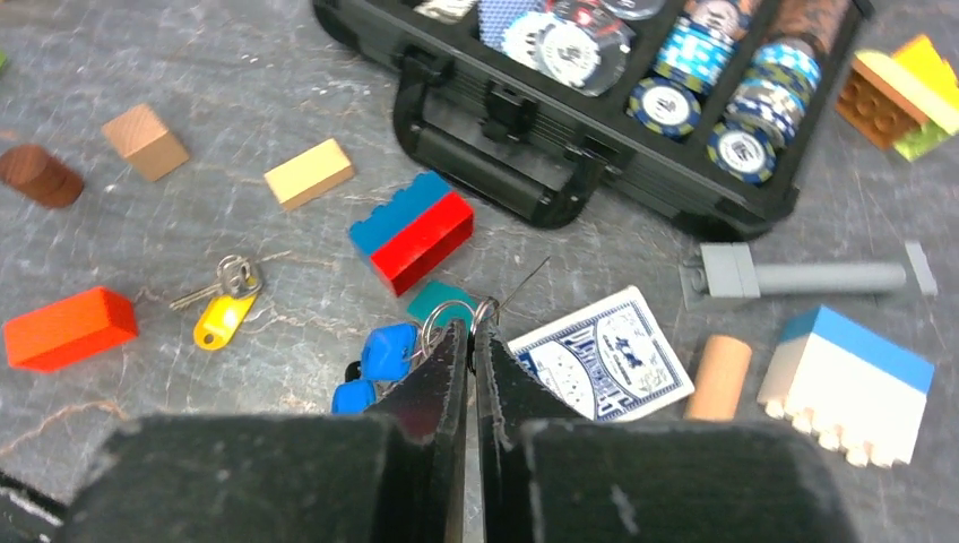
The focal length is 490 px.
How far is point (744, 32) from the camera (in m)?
0.306
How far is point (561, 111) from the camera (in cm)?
27.6
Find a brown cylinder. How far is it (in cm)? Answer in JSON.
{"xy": [727, 353], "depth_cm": 26.8}
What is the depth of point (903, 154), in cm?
34.5
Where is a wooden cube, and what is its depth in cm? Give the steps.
Pixel: (145, 141)
Endpoints: (125, 159), (165, 126)
Apparent span = sqrt((165 - 125)^2 + (159 - 126)^2) = 52 px
True span ≈ 3.0 cm
Depth = focal length * true span / apparent span = 490 * 3.0 / 52 = 28.3 cm
